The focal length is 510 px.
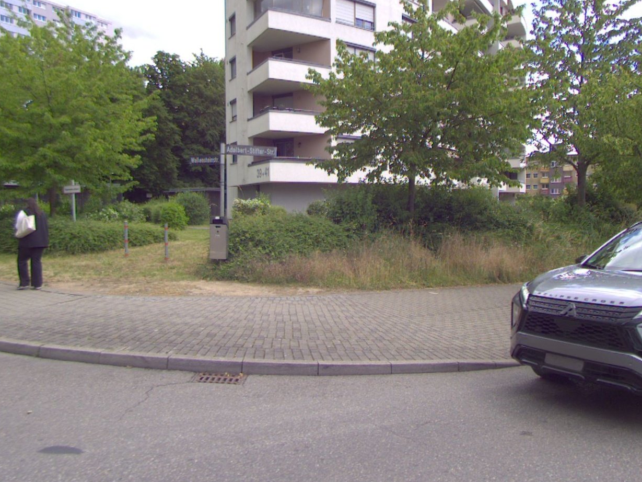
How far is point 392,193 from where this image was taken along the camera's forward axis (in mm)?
13582

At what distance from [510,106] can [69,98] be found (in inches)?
488

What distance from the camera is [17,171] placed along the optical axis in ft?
47.3

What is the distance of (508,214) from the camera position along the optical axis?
14.5 m

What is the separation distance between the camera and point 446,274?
11466 mm

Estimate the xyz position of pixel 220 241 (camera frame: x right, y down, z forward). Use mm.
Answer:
(-2052, 2, 10412)

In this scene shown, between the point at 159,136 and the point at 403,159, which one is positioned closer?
the point at 403,159

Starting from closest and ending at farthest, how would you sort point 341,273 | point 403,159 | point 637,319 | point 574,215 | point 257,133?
point 637,319, point 341,273, point 403,159, point 574,215, point 257,133

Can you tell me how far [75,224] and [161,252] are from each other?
2998mm

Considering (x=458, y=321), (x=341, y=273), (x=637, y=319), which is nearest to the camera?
(x=637, y=319)

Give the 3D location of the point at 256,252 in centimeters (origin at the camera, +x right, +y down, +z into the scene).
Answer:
(-133, 22, 1053)

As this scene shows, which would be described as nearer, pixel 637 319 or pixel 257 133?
pixel 637 319

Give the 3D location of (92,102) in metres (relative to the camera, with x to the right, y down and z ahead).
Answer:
(-7.41, -4.33, 16.34)

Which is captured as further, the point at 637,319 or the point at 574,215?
the point at 574,215

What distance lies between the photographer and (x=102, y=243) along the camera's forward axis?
14305 mm

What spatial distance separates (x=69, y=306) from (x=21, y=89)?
444 inches

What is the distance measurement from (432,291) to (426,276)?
1.22 meters

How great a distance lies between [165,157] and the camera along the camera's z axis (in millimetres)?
53594

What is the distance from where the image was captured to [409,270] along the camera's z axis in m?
11.2

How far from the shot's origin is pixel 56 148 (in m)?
15.1

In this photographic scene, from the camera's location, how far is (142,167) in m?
50.7

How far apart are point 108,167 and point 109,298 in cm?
819

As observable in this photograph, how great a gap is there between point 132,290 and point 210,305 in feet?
6.64
